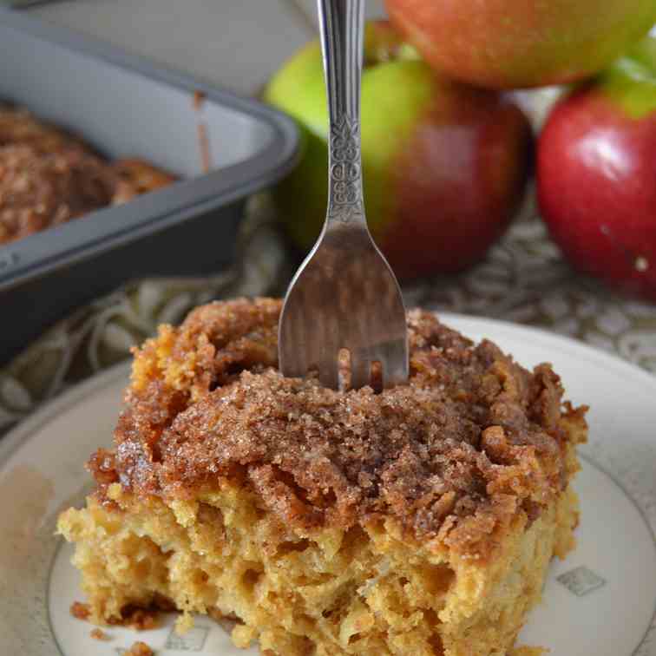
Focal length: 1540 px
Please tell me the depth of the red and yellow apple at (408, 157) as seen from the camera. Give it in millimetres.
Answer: It's 415 mm away.
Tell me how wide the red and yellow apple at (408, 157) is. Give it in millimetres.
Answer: About 76 mm across.
